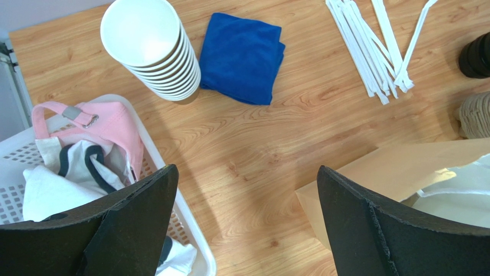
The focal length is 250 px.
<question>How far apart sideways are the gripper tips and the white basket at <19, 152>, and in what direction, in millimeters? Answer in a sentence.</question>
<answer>The horizontal offset in the image from the tool tip to the white basket at <19, 152> is 369mm to the left.</answer>
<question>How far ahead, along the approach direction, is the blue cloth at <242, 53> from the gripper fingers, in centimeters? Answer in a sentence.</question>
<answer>The blue cloth at <242, 53> lies ahead of the gripper tips, along the gripper axis, by 37.5cm.</answer>
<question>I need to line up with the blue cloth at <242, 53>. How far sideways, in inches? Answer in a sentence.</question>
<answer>For the fingers to line up with the blue cloth at <242, 53>, the hand should shift 0.6in to the left.</answer>
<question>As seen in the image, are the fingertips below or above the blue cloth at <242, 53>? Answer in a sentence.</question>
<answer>In the image, the fingertips are below the blue cloth at <242, 53>.</answer>
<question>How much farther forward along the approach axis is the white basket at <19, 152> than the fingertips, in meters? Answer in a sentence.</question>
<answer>Along where the gripper points, the separation between its tips and the white basket at <19, 152> is 0.154m.</answer>
